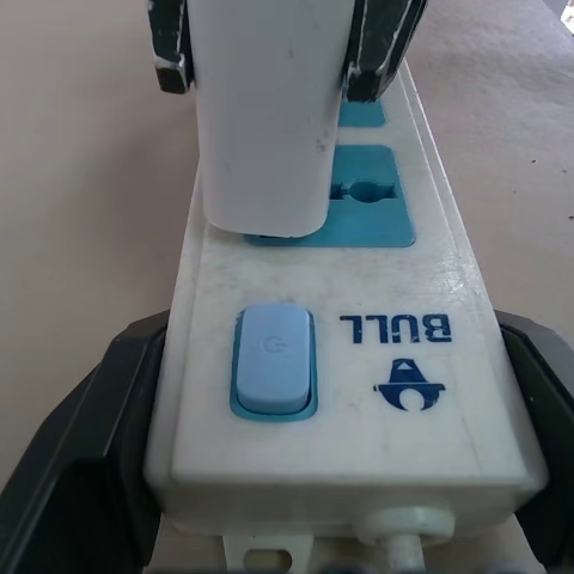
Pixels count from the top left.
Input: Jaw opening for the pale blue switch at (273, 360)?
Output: 11 millimetres
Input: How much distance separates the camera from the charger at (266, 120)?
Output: 75 millimetres
